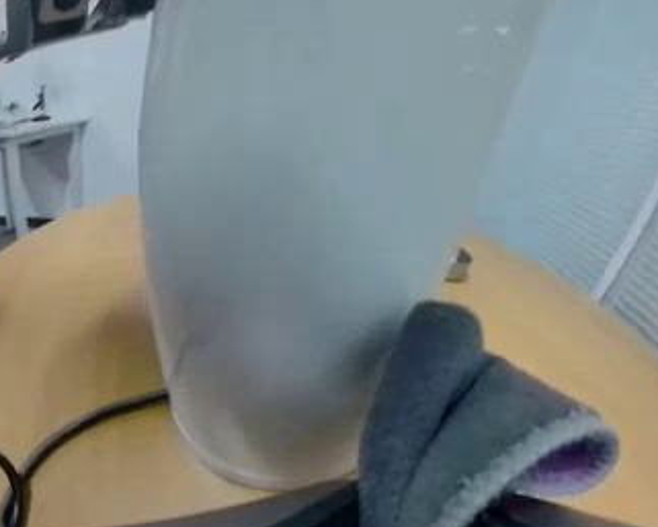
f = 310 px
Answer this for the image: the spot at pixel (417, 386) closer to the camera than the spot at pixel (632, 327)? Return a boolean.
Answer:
True
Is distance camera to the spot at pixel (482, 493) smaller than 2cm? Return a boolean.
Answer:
False
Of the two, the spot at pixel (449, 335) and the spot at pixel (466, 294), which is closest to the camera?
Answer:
The spot at pixel (449, 335).
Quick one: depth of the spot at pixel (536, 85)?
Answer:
100.7cm.
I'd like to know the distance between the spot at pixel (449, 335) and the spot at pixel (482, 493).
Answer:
4.4cm.
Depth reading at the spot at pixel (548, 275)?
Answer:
55.2cm.
